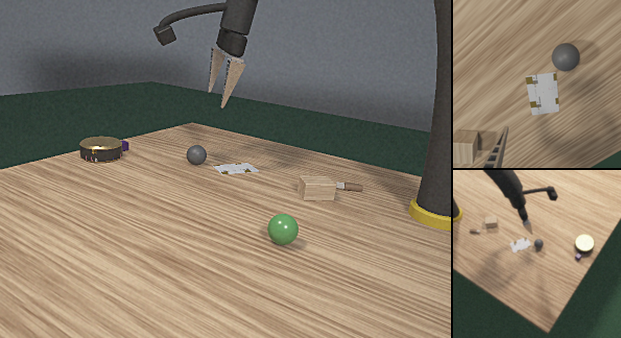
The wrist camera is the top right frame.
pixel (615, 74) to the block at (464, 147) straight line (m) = 0.31
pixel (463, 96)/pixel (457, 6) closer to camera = pixel (457, 6)
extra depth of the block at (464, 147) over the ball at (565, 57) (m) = 0.08
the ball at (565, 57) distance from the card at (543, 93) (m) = 0.09
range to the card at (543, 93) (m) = 0.29
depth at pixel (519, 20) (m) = 0.23
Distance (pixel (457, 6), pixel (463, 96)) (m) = 0.14
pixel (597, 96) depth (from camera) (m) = 0.30
